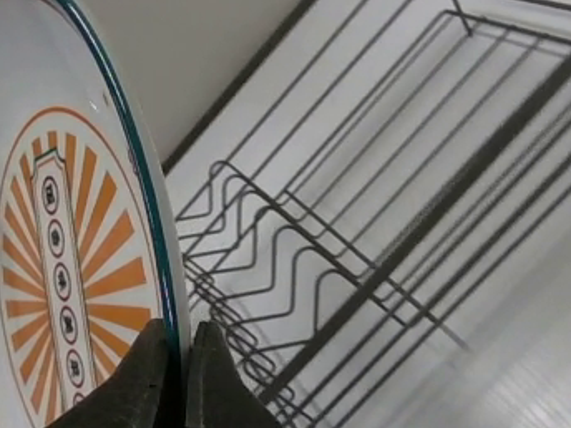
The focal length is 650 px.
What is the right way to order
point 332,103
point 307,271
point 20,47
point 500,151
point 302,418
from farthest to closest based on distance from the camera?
point 332,103
point 307,271
point 302,418
point 500,151
point 20,47

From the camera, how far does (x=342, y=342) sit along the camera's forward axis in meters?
0.45

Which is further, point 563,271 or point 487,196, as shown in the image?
point 487,196

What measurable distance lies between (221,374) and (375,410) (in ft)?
1.07

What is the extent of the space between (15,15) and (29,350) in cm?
10.6

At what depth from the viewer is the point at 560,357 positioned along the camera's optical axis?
35.9 centimetres

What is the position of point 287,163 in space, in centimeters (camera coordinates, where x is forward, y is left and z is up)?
(61.0, -0.1, 4.6)

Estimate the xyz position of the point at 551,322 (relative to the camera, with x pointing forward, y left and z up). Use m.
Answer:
(0.372, -0.145, -0.060)

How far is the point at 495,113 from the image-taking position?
0.48m

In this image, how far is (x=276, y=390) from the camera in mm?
321

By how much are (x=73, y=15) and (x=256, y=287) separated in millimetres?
408

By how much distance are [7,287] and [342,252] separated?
317mm

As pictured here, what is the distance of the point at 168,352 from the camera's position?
0.381 feet

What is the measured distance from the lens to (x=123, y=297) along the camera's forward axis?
164 mm

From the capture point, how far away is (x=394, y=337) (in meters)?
0.42

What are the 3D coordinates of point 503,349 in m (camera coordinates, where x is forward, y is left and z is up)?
(0.380, -0.122, -0.077)

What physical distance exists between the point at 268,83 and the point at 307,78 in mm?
61

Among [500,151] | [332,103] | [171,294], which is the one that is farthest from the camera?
[332,103]

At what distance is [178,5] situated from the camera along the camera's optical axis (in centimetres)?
69.6

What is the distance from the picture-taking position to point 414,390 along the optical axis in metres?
0.40

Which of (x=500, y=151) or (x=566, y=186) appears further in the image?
(x=566, y=186)

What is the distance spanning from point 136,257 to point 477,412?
27.1cm

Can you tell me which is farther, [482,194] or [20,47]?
[482,194]
